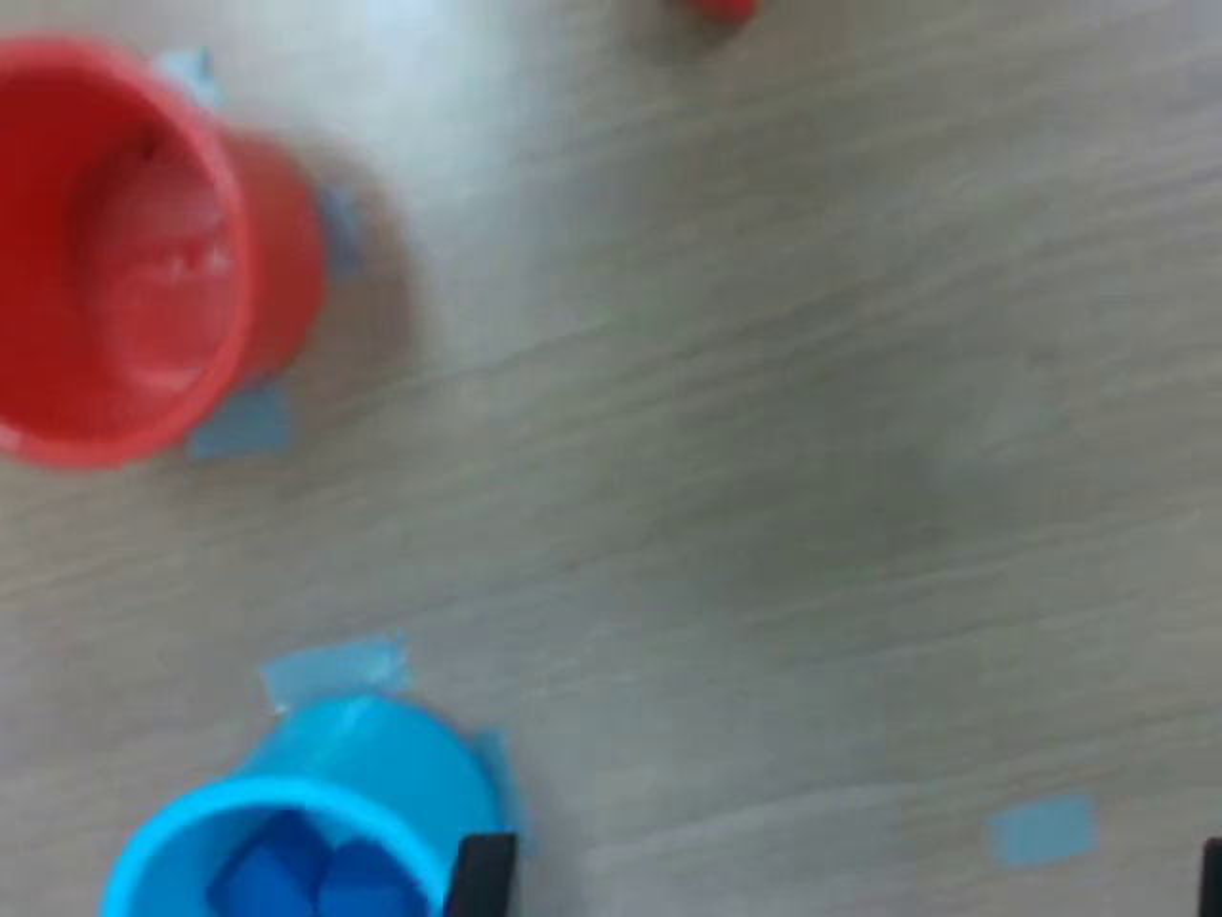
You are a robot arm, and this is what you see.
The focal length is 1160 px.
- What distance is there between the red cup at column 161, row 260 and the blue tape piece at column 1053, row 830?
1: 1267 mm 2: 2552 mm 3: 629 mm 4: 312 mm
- 4
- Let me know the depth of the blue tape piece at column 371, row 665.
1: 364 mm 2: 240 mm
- 1
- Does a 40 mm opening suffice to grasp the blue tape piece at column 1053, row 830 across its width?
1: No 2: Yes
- 2
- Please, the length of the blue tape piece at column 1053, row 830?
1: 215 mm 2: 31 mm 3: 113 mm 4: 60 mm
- 2
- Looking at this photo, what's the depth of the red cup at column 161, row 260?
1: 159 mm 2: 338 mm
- 2
